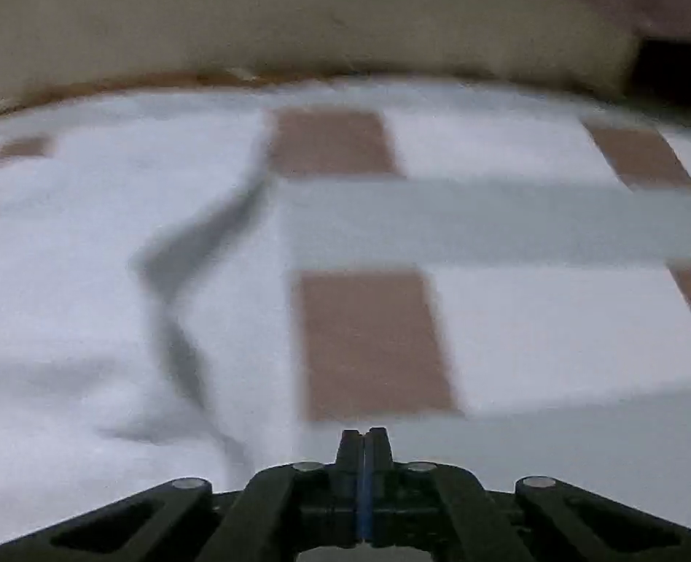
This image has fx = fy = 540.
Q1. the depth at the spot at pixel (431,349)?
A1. It's 20.7 cm away.

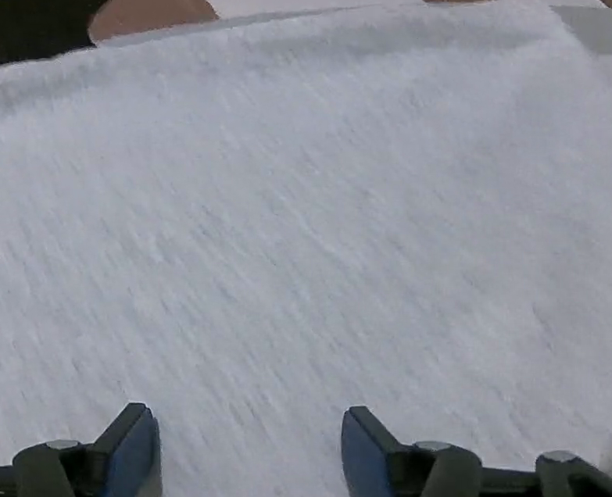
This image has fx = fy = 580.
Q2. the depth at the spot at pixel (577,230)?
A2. It's 23.6 cm away.

